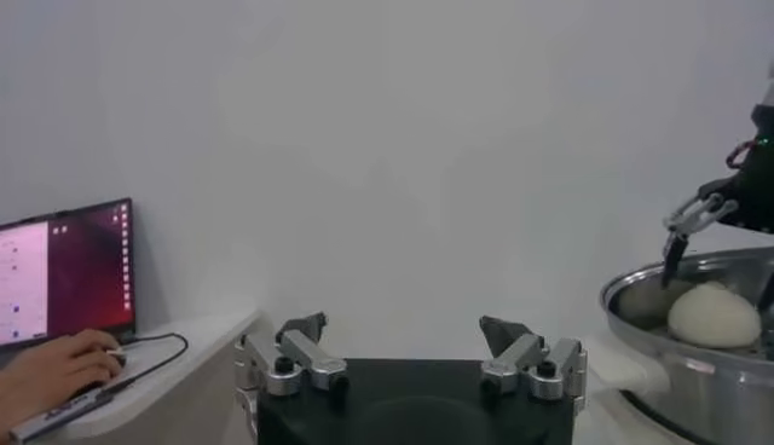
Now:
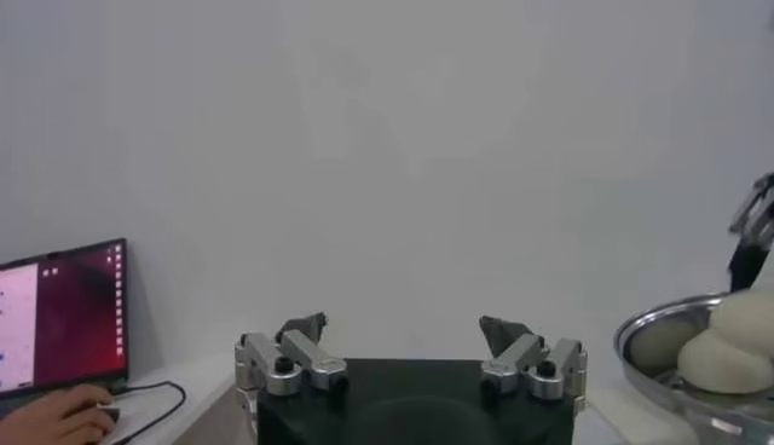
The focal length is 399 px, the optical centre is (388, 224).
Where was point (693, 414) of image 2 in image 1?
[670, 357]
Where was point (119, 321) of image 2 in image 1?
[126, 277]
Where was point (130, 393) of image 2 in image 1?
[137, 343]
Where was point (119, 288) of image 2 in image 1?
[125, 246]
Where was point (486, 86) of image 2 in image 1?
[489, 46]
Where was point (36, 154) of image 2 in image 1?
[42, 113]
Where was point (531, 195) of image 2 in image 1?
[531, 158]
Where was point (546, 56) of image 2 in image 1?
[551, 14]
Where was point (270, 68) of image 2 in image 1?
[271, 27]
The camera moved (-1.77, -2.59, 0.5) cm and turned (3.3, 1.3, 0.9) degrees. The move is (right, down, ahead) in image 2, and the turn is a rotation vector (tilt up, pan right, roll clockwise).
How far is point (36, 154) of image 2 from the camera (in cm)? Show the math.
In image 1: (42, 113)
Lens distortion: small
Without the rotation = (42, 113) rotated by (-3.3, -1.3, -0.9) degrees = (29, 141)
Parallax in y = 141 - 154 = -13 px
Pixels from centre = 141 - 224 = -83 px
Depth = (focal length * move down - pixels from centre * move ahead) / parallax = (399 * (-2.59) - (-83) * 0.5) / (-13) = (-1033.41 - (-41.5)) / (-13) = -991.91 / (-13) = 76.3 cm
